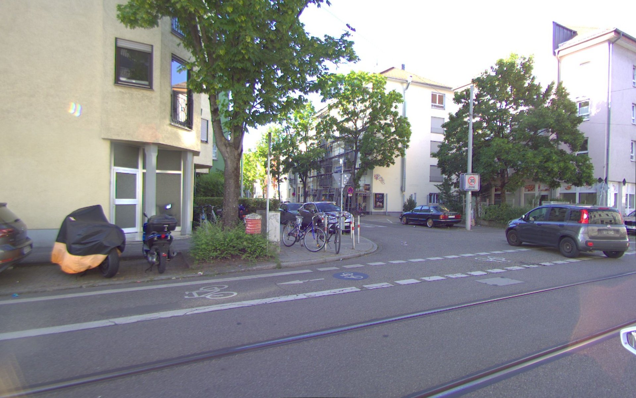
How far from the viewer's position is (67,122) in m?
8.82

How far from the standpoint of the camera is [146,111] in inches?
375

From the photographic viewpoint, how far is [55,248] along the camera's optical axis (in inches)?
252

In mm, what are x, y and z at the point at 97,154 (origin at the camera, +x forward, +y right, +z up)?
(9162, -6275, 1271)

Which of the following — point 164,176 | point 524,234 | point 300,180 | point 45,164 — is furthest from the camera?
point 300,180

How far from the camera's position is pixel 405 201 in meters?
30.6

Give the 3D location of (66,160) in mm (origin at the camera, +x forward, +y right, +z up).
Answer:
(8816, -6877, 1053)

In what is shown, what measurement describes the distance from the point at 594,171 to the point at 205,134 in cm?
2665

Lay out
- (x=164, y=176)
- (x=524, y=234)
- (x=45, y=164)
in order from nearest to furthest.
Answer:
(x=45, y=164)
(x=524, y=234)
(x=164, y=176)

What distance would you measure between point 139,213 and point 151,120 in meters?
3.89

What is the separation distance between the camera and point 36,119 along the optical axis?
8.50m

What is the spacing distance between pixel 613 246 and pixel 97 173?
14353 millimetres

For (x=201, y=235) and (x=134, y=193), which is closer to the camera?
(x=201, y=235)

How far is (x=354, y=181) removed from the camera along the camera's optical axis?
109 feet

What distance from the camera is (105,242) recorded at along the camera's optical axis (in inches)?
239

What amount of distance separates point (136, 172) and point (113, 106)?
10.4 feet

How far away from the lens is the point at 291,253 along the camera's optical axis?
847 centimetres

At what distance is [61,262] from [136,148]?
262 inches

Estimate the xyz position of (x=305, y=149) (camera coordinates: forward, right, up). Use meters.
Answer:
(47.29, -2.11, 7.22)

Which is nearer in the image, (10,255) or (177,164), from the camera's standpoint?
(10,255)

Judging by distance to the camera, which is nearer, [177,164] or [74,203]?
[74,203]

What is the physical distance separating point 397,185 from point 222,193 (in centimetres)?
3036

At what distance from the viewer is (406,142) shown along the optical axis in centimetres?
3673
